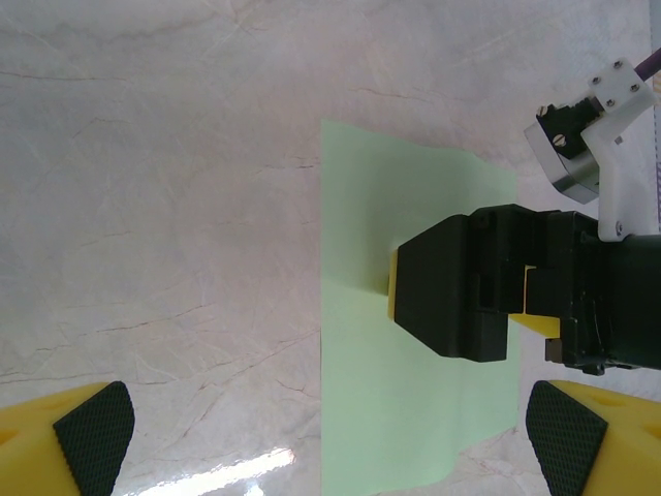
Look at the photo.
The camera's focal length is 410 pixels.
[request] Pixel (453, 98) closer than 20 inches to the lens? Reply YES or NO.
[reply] YES.
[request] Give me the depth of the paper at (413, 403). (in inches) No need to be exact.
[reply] 9 inches.
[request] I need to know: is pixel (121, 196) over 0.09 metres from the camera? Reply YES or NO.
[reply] YES.
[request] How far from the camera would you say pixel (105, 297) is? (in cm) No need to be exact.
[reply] 14 centimetres.
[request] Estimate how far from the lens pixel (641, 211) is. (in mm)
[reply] 186 millimetres.
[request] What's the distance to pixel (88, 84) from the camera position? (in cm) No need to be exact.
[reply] 14 centimetres.
